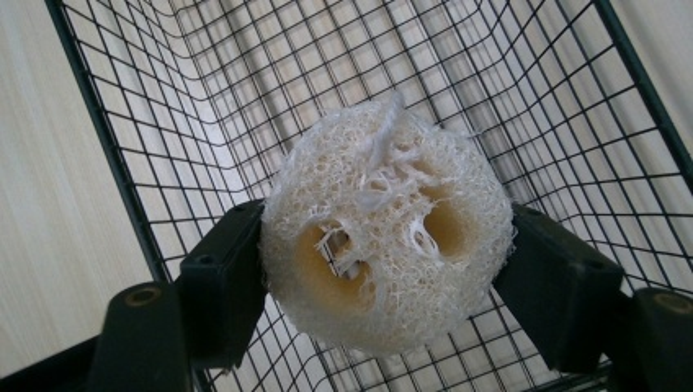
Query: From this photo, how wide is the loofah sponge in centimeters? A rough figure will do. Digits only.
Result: 5
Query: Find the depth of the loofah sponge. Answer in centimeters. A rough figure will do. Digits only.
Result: 7
